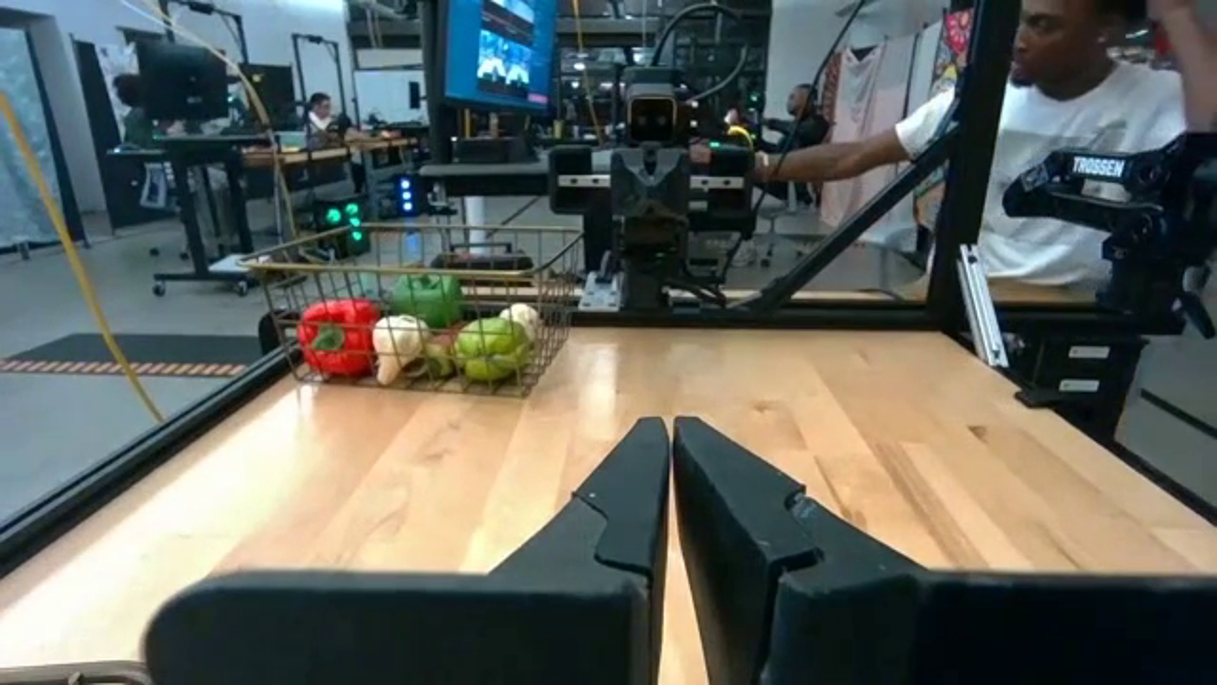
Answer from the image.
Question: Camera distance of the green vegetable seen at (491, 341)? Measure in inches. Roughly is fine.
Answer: I'd say 23 in.

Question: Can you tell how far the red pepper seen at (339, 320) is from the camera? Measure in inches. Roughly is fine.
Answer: That's 23 in.

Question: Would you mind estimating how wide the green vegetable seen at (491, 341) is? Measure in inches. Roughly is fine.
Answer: Somewhere near 3 in.

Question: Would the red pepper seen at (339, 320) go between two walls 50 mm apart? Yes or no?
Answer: no

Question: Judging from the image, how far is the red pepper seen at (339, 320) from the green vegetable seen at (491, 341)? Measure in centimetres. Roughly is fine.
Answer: Just about 15 cm.

